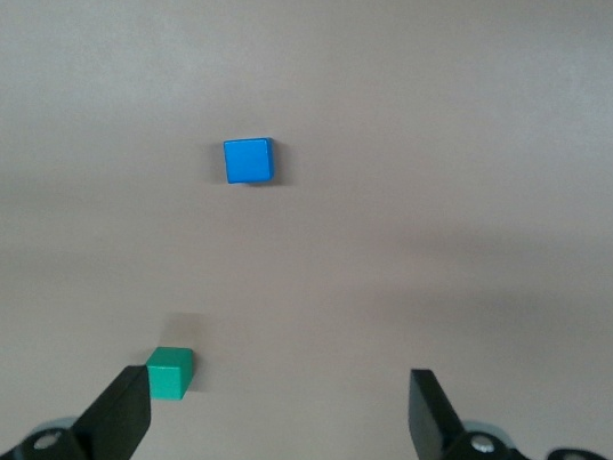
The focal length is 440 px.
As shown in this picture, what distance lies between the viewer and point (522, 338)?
1.937 ft

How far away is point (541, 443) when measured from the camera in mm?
626

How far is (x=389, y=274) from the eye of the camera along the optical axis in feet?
1.897

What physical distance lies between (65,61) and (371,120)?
0.380 metres

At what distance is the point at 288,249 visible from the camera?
1.890 feet

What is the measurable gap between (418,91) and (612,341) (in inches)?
16.75

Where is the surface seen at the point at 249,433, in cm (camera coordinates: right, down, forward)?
(-8.2, 29.2, 64.1)

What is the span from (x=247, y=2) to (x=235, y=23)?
0.027 meters

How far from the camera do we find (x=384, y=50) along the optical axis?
516 millimetres

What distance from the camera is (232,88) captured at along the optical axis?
53.3cm

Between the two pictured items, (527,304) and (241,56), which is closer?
(241,56)

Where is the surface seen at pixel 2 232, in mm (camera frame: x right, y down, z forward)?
(-403, 3, 587)

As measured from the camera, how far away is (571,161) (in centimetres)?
53.6

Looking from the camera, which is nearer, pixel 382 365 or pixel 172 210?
pixel 172 210

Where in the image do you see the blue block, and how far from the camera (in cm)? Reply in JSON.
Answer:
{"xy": [250, 161], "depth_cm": 50.6}

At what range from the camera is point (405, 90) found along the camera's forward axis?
1.724 feet

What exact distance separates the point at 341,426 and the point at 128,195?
1.417 ft

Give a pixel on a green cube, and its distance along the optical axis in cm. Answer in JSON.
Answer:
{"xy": [170, 372], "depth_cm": 57.6}

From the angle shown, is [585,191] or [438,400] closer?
[438,400]
